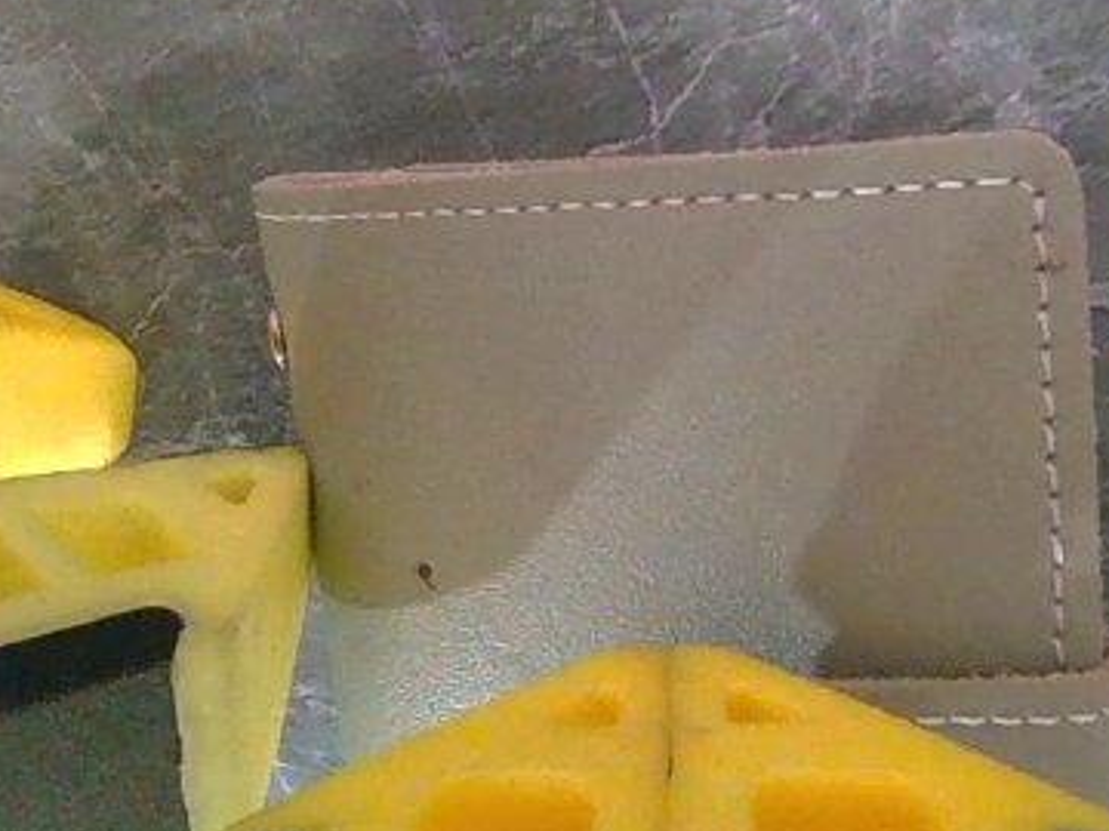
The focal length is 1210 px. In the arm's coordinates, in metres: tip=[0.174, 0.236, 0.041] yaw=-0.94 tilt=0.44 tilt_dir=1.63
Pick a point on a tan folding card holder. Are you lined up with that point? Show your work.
Tan folding card holder: pixel (756, 401)
Where the gripper would land: (726, 636)
Error right in the image ≈ 0.002 m
Error up in the image ≈ 0.021 m
Image right, in the arm's axes = (cos(yaw), sin(yaw)) = (cos(-0.94), sin(-0.94)) = (0.590, -0.808)
Image up, in the arm's axes = (-sin(yaw), cos(yaw)) = (0.808, 0.590)
Move = error right * image right + error up * image up = 0.002 * (0.590, -0.808) + 0.021 * (0.808, 0.590) = (0.018, 0.011) m
Goal = tip + move = (0.174, 0.236) + (0.018, 0.011) = (0.192, 0.247) m
Length of the move = sqrt(0.018^2 + 0.011^2) = 0.021 m
Lined up (within 0.02 m)? 0.021 >= 0.02, so no
